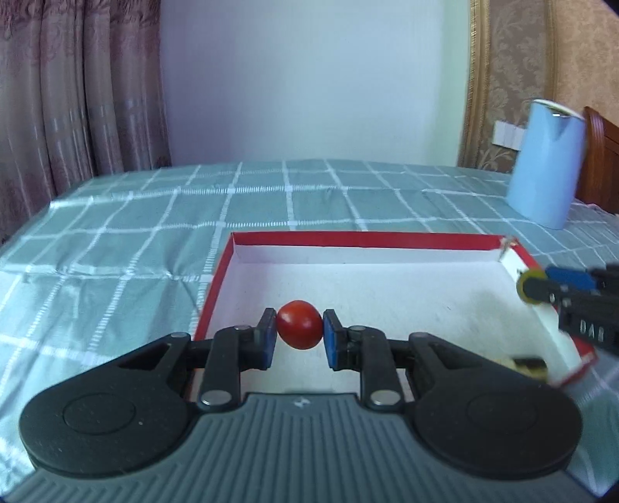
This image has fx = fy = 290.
Measured from the camera, the white floor at <380, 296> is 9.8 in away.
In this photo, of the small round red tomato at <300, 325> and the surface at <417, 247>, the one closer to the camera is the small round red tomato at <300, 325>.
From the lens, the surface at <472, 51> is about 27.1 in away.
Along the camera's viewing axis, the surface at <160, 319> is 8.5 in out.
